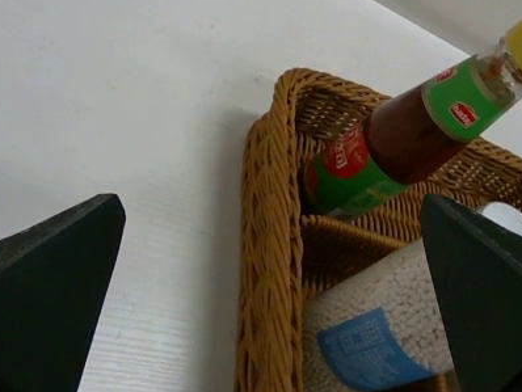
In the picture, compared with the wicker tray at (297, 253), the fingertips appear higher.
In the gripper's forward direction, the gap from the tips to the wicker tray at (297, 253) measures 4.9 cm.
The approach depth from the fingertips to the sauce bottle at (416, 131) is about 10.5 cm.
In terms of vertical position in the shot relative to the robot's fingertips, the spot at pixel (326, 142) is further up.
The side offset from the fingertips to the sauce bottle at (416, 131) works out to 7.7 cm right.
